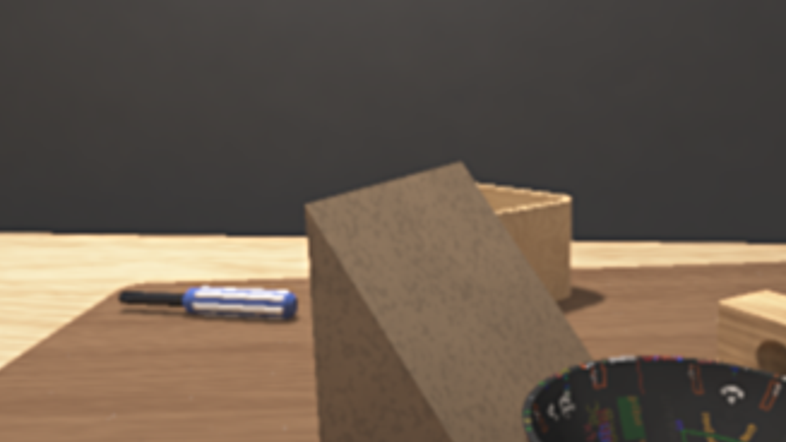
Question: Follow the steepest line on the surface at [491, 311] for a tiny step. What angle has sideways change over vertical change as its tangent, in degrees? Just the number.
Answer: 35

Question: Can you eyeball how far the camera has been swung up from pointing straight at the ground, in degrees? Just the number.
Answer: 79

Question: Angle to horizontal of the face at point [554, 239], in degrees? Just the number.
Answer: 90

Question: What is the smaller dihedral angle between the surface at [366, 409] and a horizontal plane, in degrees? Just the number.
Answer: 90

